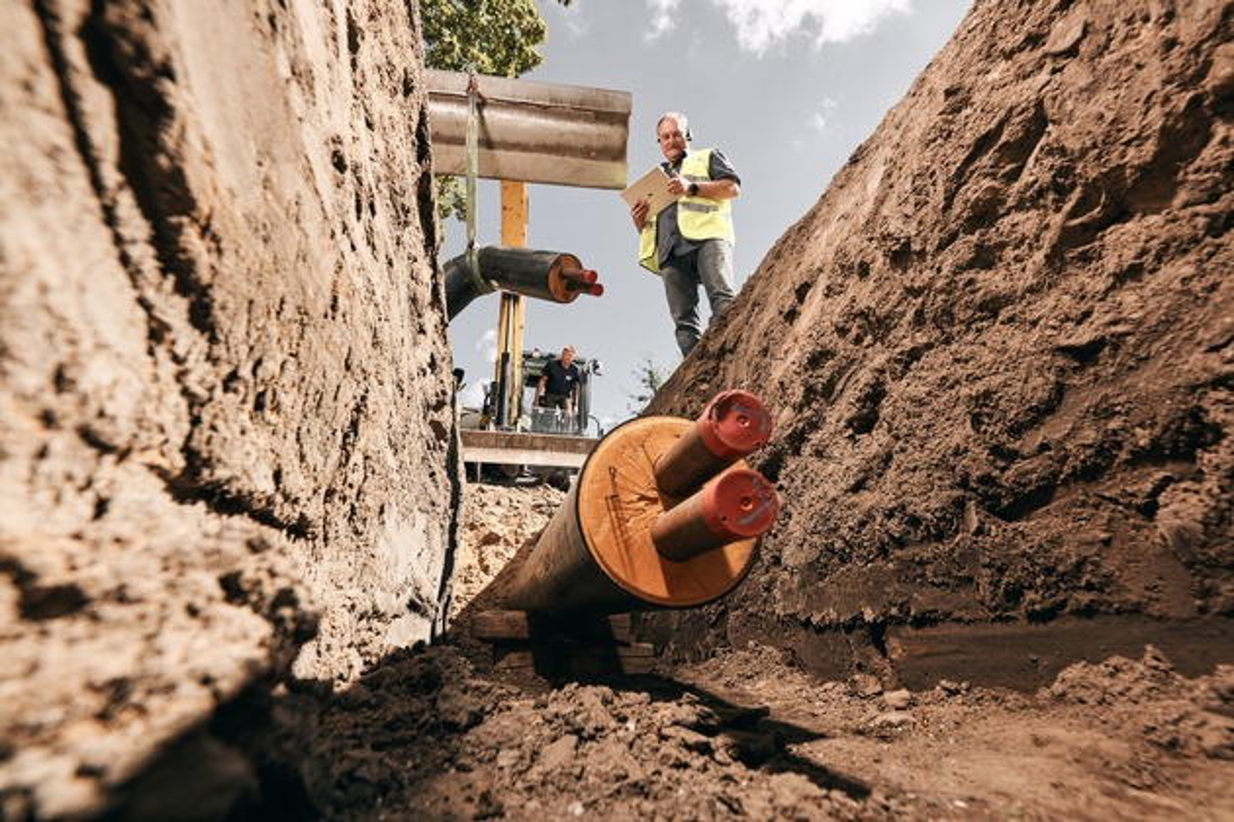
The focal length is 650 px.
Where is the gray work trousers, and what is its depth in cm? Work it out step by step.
Location: (690, 282)
Edge pixels: (678, 347), (715, 239)
Size in pixels = √((715 − 678)² + (347 − 239)²) = 114 px
Real size ≈ 73.1 cm
Depth = focal length × real size ÷ size in pixels = 650 × 73.1 ÷ 114 = 416.8 cm
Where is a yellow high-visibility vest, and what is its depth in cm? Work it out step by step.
Location: (690, 214)
Edge pixels: (649, 271), (711, 149)
Size in pixels = √((711 − 649)² + (271 − 149)²) = 137 px
Real size ≈ 83.2 cm
Depth = focal length × real size ÷ size in pixels = 650 × 83.2 ÷ 137 = 394.7 cm
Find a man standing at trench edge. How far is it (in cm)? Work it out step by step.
Location: (690, 229)
Edge pixels: (682, 114), (692, 349)
Size in pixels = √((692 − 682)² + (349 − 114)²) = 235 px
Real size ≈ 146.1 cm
Depth = focal length × real size ÷ size in pixels = 650 × 146.1 ÷ 235 = 404.1 cm
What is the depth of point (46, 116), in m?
1.079
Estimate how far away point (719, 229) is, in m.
3.972
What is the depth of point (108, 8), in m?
1.113
